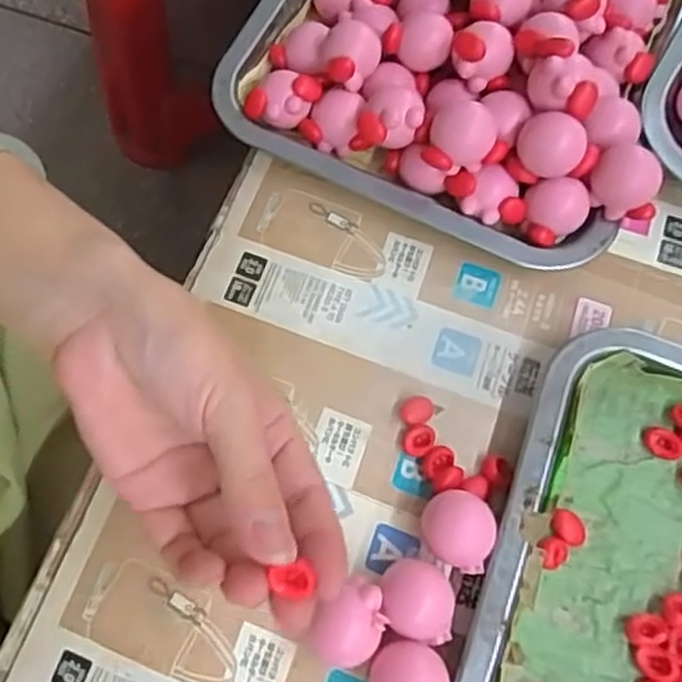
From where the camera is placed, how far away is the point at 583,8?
0.357 m

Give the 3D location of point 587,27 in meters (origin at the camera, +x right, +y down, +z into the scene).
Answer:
(0.122, -0.156, 0.367)

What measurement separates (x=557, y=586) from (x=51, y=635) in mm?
209

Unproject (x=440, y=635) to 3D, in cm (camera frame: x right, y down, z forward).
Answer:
(3.7, 11.2, 29.6)

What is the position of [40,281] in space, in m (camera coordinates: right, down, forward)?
(-0.105, -0.021, 0.244)

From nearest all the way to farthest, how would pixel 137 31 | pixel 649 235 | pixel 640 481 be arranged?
pixel 640 481 < pixel 649 235 < pixel 137 31

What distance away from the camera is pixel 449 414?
343mm

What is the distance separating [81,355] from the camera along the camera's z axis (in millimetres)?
241

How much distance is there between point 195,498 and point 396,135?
0.626 feet

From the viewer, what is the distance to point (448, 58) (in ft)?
1.210

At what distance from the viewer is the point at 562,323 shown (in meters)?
0.362

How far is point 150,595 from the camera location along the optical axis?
0.306 metres

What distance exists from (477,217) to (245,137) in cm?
12.0

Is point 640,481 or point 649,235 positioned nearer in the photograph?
point 640,481

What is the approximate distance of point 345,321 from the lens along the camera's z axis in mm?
353

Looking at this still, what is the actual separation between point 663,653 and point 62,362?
25.8 centimetres

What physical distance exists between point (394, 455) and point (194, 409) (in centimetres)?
12.4

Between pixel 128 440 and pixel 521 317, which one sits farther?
pixel 521 317

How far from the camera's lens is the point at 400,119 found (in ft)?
1.118

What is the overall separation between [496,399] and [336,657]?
0.432ft

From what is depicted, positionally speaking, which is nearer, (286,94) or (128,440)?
(128,440)

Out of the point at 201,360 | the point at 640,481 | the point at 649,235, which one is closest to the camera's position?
the point at 201,360

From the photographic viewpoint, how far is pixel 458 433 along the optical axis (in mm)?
340
